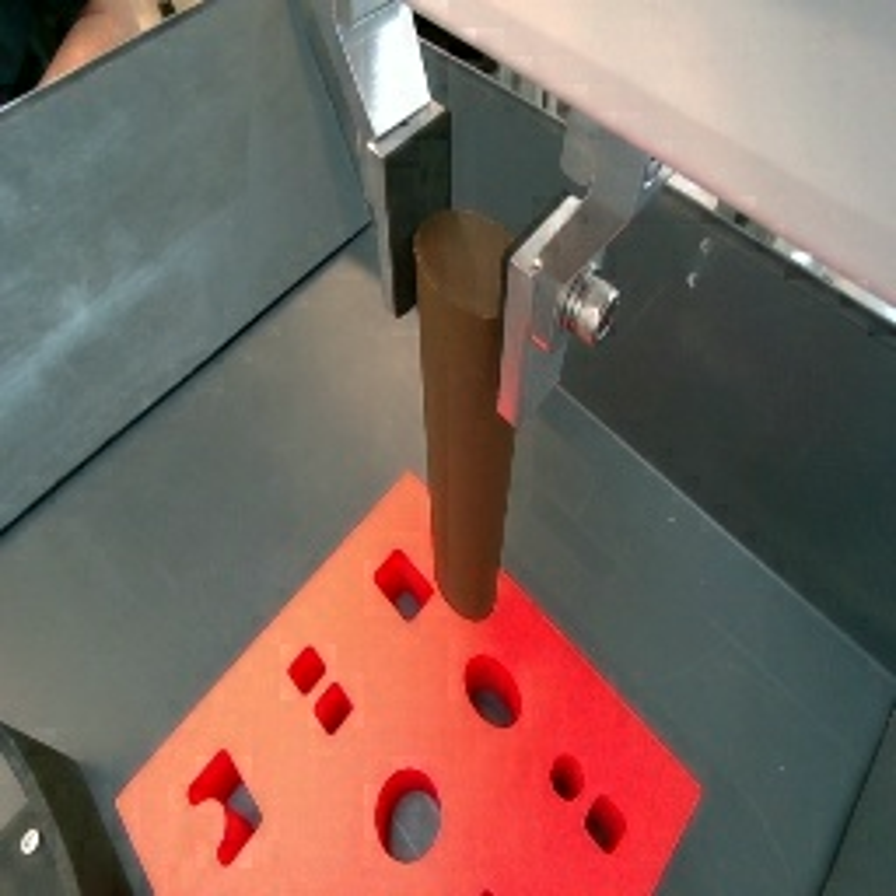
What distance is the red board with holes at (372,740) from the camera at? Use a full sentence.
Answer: From where the picture was taken, the red board with holes at (372,740) is about 30.8 cm away.
